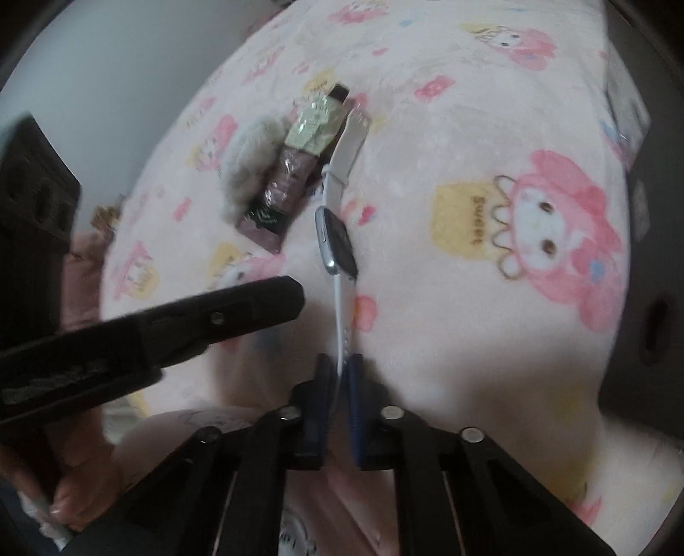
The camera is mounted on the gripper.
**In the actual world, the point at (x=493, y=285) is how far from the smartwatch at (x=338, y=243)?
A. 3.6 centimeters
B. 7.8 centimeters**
B. 7.8 centimeters

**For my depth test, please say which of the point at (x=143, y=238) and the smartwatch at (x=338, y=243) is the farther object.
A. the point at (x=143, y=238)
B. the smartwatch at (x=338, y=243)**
A. the point at (x=143, y=238)

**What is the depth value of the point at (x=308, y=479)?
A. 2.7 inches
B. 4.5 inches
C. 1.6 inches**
B. 4.5 inches

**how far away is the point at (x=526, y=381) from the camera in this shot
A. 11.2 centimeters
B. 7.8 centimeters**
B. 7.8 centimeters

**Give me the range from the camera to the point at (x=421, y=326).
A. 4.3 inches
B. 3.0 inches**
A. 4.3 inches

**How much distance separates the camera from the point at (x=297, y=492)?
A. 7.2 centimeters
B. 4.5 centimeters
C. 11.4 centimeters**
C. 11.4 centimeters

